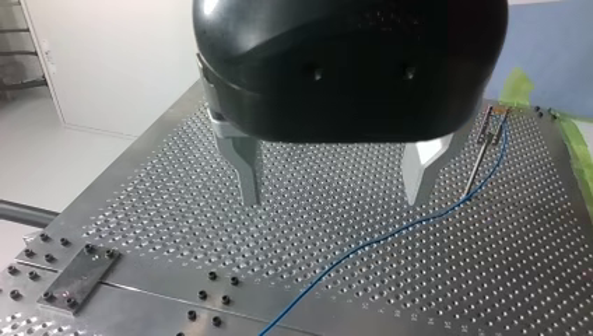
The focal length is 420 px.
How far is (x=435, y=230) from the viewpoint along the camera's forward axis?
2.112 ft

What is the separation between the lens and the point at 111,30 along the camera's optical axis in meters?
1.675

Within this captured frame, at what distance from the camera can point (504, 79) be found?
100.9 cm

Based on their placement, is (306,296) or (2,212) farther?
(2,212)

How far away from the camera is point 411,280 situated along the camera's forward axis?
56.4 cm

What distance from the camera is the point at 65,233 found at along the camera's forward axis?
590mm

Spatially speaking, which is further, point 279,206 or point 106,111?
point 106,111

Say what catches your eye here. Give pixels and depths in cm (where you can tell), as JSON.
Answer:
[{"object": "thin blue cable", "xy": [392, 234]}, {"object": "clip", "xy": [491, 129]}, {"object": "screwed metal plate", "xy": [74, 280], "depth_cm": 52.4}]

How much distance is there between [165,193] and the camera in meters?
0.672

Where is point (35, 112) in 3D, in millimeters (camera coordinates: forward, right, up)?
(2210, -1377, 355)

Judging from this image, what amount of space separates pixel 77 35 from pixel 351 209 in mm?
1580

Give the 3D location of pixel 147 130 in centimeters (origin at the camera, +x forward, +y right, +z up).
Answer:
(80.6, -29.1, 9.5)

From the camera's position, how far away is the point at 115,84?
1834 mm

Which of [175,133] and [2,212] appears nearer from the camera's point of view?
[2,212]

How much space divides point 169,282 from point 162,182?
8.15 inches

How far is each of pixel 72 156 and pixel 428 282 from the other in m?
1.858

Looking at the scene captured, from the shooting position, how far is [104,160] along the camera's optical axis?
6.347 feet

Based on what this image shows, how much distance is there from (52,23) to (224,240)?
160.7cm
